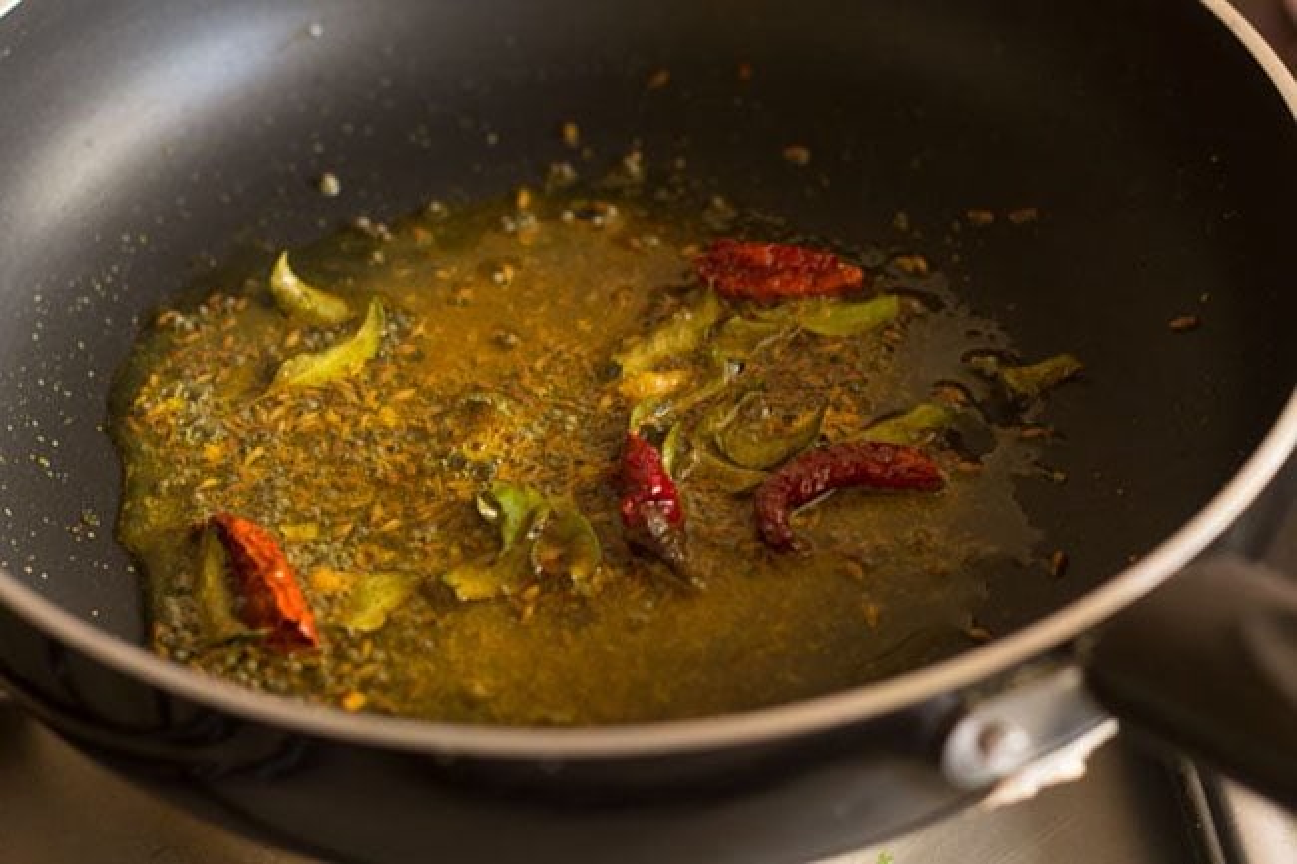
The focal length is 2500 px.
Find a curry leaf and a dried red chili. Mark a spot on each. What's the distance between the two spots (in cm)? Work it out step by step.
Curry leaf: pixel (336, 356), depth ≈ 52.9 cm
Dried red chili: pixel (837, 475), depth ≈ 49.6 cm
Offset across the image ≈ 10.6 cm
Depth offset = 52.9 - 49.6 = 3.3 cm
Total distance = √(offset across the image² + depth offset²) = √(10.6² + 3.3²) = 11.1 cm
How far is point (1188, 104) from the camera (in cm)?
52.3
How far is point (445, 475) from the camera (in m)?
0.508
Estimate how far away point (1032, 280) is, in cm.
53.7
